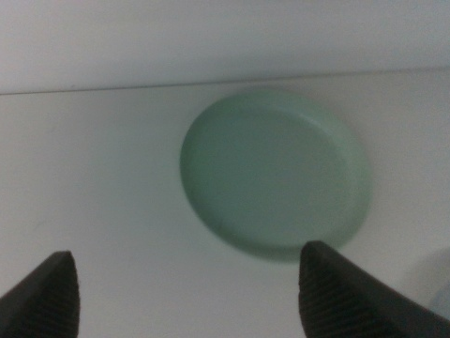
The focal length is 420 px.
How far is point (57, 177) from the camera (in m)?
0.42
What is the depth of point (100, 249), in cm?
38.7
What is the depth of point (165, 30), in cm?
41.7
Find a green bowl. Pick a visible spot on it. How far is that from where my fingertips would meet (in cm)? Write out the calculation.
Where the fingertips would meet: pixel (191, 280), depth ≈ 11.9 cm
Green bowl: pixel (277, 169), depth ≈ 43.7 cm
Ahead = object depth − fingertip depth = 43.7 − 11.9 = 31.8 cm
Right of the fingertips ≈ 9.8 cm
Down from the fingertips ≈ -3.1 cm
Straight-line distance = √(ahead² + right² + down²) = √(31.8² + 9.8² + (-3.1)²) = 33.4 cm
